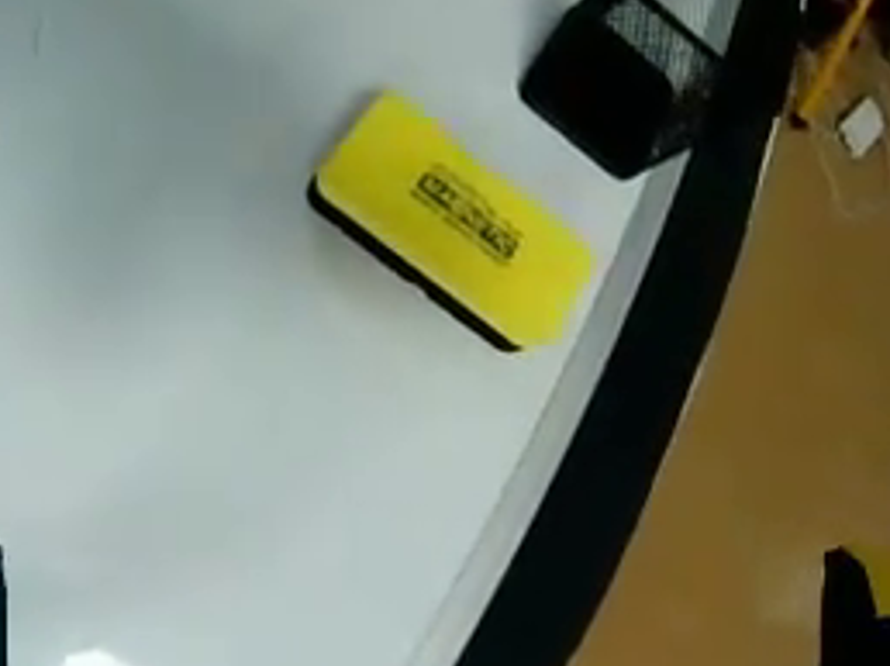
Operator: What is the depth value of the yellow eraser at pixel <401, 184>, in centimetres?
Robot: 26.9 cm
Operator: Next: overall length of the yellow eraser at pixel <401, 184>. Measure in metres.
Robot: 0.110 m
